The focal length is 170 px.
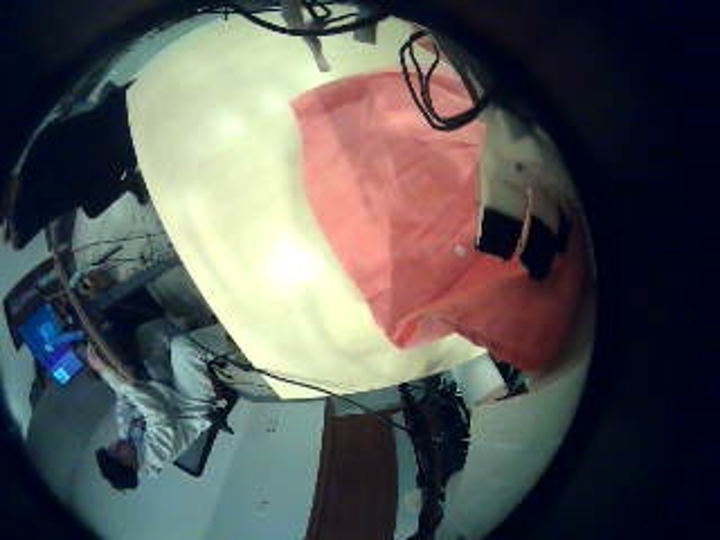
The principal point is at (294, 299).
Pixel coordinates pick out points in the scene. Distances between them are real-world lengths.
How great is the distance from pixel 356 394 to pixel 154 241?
5.315ft

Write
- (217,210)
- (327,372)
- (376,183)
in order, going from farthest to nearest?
(327,372) → (217,210) → (376,183)

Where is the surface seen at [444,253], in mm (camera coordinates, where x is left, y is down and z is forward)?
(-150, -46, 128)

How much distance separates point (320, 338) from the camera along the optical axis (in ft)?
0.767

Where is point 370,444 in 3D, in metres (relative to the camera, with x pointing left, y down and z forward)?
(-0.629, 1.198, 1.030)

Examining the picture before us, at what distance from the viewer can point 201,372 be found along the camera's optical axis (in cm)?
74.6

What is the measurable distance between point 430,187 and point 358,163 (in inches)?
2.85

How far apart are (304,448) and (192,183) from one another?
5.750 ft

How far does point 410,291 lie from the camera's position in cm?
15.3

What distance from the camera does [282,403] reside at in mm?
1669

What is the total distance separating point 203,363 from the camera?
29.58 inches

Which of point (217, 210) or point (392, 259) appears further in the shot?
point (217, 210)

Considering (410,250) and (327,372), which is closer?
(410,250)

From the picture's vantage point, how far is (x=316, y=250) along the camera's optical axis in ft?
0.570

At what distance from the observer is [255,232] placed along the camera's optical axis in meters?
0.175

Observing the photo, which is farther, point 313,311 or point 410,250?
point 313,311

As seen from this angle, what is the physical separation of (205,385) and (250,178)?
37.58 inches

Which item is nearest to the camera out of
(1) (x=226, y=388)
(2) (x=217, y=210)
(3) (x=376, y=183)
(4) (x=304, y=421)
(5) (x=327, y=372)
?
(3) (x=376, y=183)

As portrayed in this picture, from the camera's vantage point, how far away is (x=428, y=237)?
0.415ft

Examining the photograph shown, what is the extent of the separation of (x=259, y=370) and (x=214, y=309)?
146 mm

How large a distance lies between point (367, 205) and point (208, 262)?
196 millimetres

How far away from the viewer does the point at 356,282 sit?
0.166 m

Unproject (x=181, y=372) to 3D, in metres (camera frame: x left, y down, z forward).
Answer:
(0.561, 0.363, 0.699)
